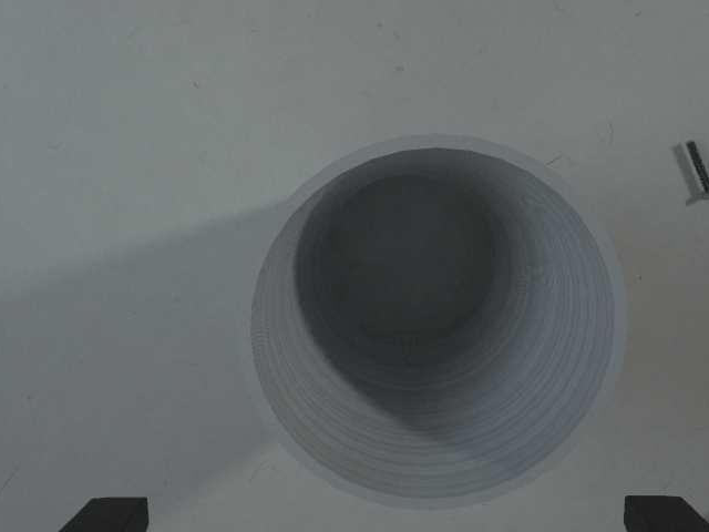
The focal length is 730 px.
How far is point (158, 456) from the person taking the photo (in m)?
0.268

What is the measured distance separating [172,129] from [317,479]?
135 millimetres

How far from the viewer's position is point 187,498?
0.892ft

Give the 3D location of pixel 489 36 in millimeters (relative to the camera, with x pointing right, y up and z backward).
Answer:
(44, 75, -238)

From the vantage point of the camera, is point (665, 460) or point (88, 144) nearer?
point (88, 144)

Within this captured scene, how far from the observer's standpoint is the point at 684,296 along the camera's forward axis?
0.256 meters

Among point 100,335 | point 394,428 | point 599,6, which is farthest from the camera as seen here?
point 100,335

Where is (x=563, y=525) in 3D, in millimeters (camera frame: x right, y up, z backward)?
(79, -98, -274)

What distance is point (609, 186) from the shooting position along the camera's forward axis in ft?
0.813

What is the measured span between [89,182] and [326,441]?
12.9 centimetres

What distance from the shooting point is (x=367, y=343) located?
24.1 centimetres

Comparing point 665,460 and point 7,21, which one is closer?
point 7,21

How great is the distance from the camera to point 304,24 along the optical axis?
237mm

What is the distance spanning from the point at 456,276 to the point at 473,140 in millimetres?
101

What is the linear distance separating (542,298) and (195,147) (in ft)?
0.406

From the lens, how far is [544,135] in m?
0.244

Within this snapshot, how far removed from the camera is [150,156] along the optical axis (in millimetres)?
246
